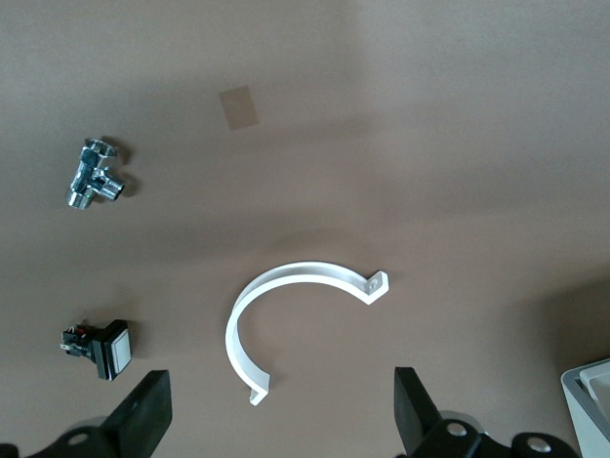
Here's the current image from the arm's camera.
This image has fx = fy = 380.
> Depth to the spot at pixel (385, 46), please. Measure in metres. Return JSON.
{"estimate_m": 0.277}
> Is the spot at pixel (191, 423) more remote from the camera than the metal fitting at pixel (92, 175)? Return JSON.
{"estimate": true}
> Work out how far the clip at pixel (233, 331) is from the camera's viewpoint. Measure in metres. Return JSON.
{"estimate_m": 0.372}
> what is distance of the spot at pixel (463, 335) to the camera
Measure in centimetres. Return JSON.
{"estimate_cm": 38.4}
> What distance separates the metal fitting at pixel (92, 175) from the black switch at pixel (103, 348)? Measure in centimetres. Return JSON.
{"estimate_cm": 16.7}
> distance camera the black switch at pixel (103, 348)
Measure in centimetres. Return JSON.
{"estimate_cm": 35.8}
